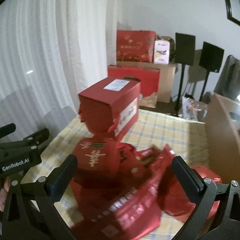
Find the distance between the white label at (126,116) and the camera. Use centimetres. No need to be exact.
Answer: It's 24 cm away.
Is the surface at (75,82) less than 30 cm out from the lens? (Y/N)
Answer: N
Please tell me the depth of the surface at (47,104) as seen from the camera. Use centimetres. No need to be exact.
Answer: It's 37 cm away.
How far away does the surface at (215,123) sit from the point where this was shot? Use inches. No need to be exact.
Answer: The camera is 8 in from the surface at (215,123).
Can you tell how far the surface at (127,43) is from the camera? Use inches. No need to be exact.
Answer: Roughly 20 in from the viewpoint.
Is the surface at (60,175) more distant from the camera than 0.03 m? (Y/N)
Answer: Y
